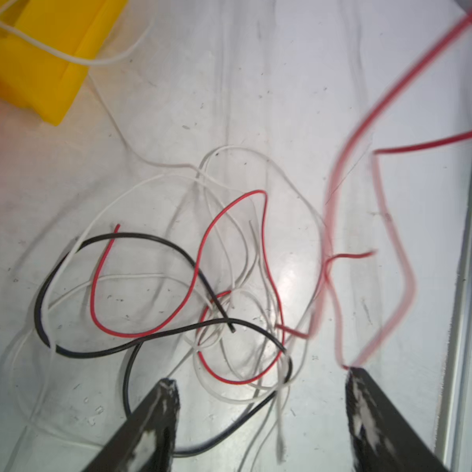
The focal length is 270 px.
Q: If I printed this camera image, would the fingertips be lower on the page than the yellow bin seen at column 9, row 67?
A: yes
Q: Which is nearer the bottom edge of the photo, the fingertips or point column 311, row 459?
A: point column 311, row 459
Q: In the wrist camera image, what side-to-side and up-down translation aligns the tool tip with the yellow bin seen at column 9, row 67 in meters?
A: left: 0.085 m, up: 0.096 m
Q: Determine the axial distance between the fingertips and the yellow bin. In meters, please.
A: roughly 0.049 m
